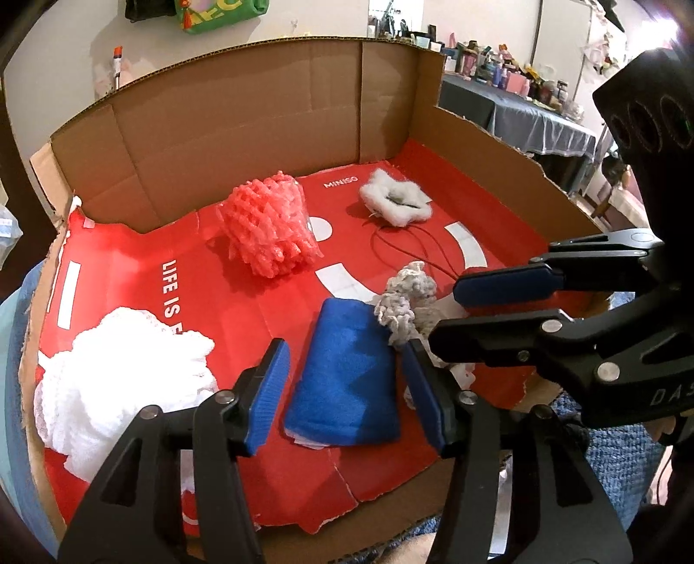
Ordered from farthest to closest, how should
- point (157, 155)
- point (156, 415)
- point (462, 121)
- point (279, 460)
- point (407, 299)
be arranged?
point (462, 121) > point (157, 155) > point (407, 299) > point (279, 460) > point (156, 415)

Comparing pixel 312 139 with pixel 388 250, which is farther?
pixel 312 139

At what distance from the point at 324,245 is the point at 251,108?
0.129 m

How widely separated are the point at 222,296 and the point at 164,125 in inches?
5.63

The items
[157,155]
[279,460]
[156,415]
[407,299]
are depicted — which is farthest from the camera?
[157,155]

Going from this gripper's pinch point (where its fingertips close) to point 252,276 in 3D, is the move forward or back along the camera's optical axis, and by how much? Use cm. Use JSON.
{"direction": "forward", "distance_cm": 4.0}

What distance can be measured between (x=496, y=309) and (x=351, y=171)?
0.193 meters

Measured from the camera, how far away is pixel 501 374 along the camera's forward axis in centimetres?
13.1

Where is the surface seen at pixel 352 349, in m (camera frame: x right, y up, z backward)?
(0.004, -0.035, -0.127)

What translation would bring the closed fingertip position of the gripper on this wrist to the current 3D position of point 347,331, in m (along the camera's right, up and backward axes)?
(0.002, 0.008, -0.001)

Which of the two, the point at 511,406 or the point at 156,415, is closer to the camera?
the point at 156,415

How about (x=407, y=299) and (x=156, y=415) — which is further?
(x=407, y=299)

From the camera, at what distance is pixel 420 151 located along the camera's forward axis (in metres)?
0.259

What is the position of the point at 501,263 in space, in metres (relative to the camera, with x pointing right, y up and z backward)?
(0.126, 0.011, -0.189)

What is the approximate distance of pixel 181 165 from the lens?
0.589 feet

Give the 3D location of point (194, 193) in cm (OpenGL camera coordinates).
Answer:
(-13.4, 7.4, -20.4)

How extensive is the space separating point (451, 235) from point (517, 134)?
0.838m

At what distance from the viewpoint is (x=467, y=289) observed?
13.0cm

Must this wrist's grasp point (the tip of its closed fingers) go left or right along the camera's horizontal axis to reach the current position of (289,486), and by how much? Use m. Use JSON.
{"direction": "left", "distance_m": 0.025}

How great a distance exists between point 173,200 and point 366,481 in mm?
250

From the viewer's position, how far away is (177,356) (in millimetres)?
87

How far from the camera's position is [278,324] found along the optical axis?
15.0cm

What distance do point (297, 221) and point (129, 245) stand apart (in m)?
0.165

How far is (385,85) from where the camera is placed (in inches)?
8.16

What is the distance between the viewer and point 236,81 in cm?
15.2

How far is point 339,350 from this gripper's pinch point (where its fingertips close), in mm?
6

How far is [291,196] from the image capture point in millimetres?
149
